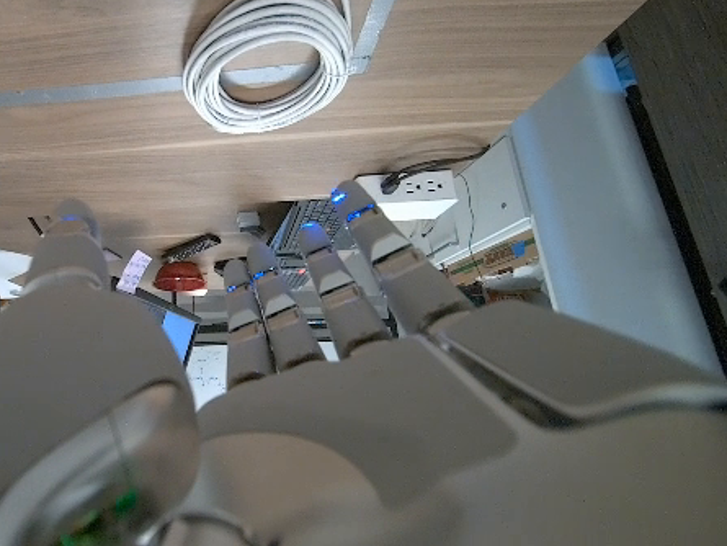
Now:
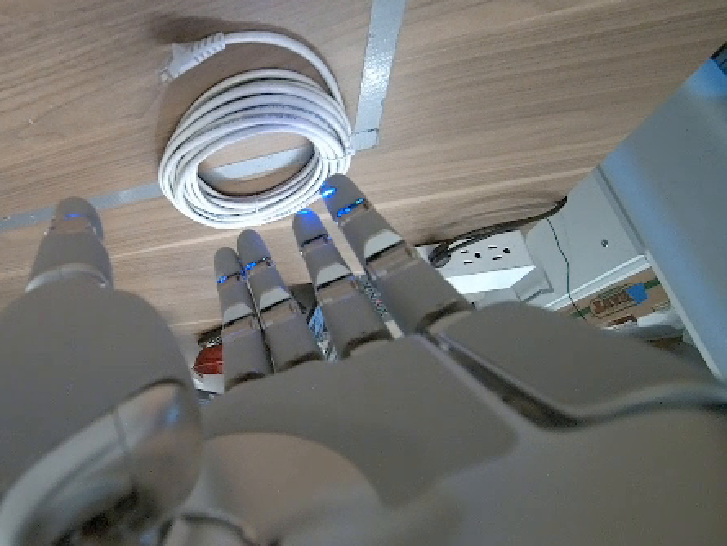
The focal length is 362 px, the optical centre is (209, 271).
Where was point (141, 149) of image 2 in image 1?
[171, 40]
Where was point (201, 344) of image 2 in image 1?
[165, 259]
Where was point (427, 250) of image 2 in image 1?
[380, 179]
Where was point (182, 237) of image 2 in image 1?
[185, 138]
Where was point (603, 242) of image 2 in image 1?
[502, 205]
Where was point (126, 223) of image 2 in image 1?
[135, 116]
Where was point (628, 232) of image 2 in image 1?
[521, 196]
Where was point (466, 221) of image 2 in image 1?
[415, 156]
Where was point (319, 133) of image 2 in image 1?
[331, 48]
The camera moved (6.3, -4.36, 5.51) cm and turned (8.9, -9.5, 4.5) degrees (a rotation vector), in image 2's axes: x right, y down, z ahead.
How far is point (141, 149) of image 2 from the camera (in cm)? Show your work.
Same point in image 1: (171, 40)
Lens distortion: small, but non-square pixels can throw off triangulation
Estimated depth ≈ 28.8 cm
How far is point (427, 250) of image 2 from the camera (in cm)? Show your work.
Same point in image 1: (380, 179)
Lens distortion: small, but non-square pixels can throw off triangulation
Estimated depth ≈ 44.7 cm
